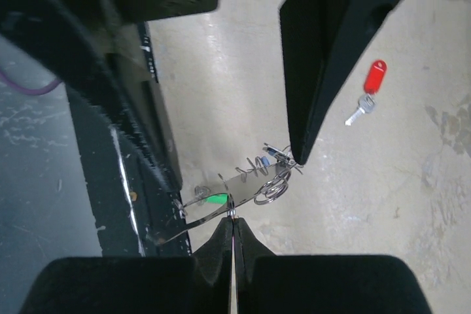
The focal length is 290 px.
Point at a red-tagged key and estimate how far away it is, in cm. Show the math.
Position in the image: (377, 71)
Endpoints: (368, 93), (382, 60)
Span in pixels = sqrt((382 - 368)^2 + (93 - 60)^2) = 36 px
Real span ≈ 5.0 cm
Distance from the camera = focal length * real span / span in pixels = 290 * 5.0 / 36 = 40.3 cm
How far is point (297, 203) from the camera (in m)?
0.399
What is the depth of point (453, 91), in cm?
40.9
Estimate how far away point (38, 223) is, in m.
0.359
